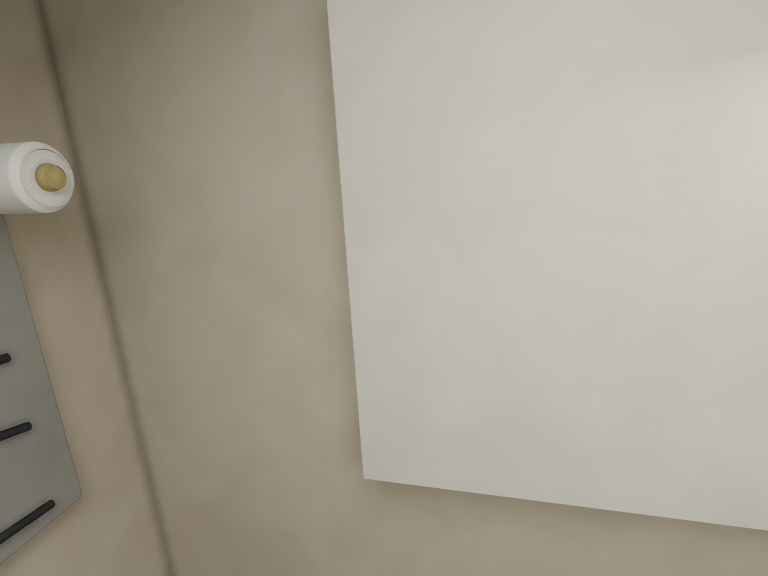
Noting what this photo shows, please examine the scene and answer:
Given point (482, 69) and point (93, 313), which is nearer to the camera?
point (482, 69)

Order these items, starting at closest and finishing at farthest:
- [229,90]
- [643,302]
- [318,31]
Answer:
1. [643,302]
2. [318,31]
3. [229,90]

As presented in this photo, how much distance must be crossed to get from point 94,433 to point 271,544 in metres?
0.729

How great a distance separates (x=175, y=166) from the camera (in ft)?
4.581

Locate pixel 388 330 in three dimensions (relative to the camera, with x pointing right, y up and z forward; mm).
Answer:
(12, -109, 1237)

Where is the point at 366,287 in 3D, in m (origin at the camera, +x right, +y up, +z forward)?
(-0.044, 0.001, 1.217)

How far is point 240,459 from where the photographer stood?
166.8 cm

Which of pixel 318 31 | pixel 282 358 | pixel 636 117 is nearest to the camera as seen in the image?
pixel 636 117

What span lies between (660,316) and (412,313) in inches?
21.98

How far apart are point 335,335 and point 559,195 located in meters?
0.737

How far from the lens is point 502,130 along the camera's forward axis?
1030 mm

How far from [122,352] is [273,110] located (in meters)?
0.999

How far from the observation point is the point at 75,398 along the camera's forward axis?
4.913 feet

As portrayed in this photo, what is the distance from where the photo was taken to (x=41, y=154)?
1.015m

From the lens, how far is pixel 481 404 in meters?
1.233

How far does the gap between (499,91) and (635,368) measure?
694 mm

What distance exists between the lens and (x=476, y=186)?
1.078 m

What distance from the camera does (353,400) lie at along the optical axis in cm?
148.1

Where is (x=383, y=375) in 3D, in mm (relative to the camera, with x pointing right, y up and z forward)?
(-1, -233, 1279)

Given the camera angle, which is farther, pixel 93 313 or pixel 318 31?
pixel 93 313

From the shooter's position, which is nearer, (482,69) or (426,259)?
(482,69)

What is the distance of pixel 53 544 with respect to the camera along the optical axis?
4.710ft

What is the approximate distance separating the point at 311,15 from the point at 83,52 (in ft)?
2.289
